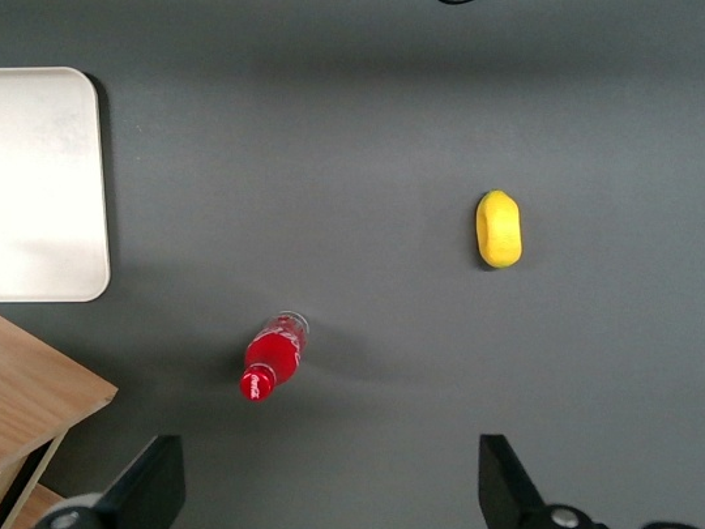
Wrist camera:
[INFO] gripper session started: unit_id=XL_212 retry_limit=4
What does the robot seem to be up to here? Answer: It seems to be getting ready to pick up one of the loose objects, though its gripper isn't holding anything yet.
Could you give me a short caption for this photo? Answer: A small red bottle and a smooth yellow object lie on a grey surface, near a white tray and a wooden piece of furniture.
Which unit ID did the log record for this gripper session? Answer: The log recorded the unit ID as XL_212.
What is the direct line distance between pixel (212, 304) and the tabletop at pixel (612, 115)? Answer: ~51.9cm
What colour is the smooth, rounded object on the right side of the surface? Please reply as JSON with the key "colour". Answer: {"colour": "yellow"}
